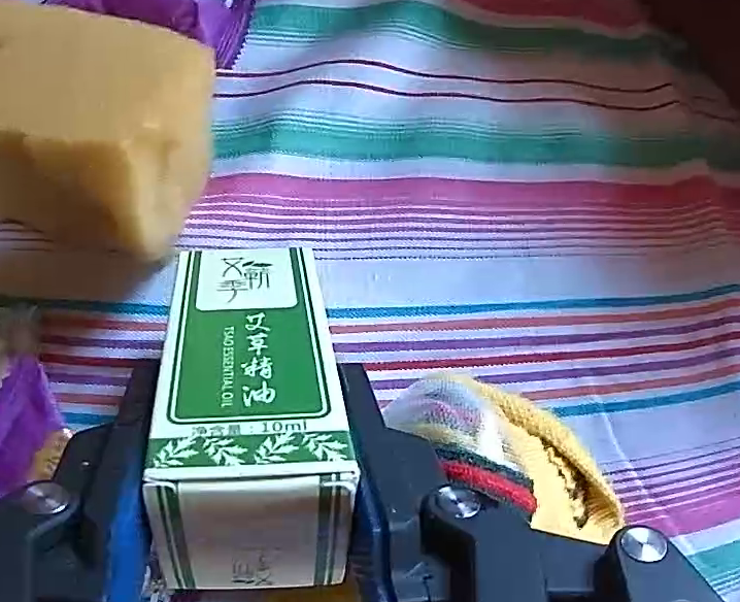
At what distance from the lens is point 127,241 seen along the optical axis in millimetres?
136

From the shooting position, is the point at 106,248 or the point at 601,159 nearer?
the point at 106,248

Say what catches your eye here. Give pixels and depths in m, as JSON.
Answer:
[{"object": "small green-and-white carton", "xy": [250, 398], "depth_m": 0.098}, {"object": "yellow sponge block", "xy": [44, 130], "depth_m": 0.108}]

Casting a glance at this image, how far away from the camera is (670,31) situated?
21.3cm

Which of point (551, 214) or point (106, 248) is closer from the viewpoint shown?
point (106, 248)

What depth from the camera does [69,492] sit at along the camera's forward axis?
0.077 m

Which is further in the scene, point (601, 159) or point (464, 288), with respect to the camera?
point (601, 159)

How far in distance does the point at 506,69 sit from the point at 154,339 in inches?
5.53

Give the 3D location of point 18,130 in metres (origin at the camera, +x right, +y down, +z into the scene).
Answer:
(-0.069, -0.033, 0.108)

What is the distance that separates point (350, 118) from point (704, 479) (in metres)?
0.150

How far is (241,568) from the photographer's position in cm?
9.6

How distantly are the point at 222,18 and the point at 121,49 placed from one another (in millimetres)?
56

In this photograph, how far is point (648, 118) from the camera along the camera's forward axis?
20.2 cm

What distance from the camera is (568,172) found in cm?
18.9

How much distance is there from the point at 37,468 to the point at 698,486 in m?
0.167

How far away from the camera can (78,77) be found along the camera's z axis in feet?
0.376

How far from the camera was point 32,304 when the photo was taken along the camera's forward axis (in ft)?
0.477

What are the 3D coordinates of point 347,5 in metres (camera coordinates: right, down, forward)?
(-0.005, -0.094, 0.189)
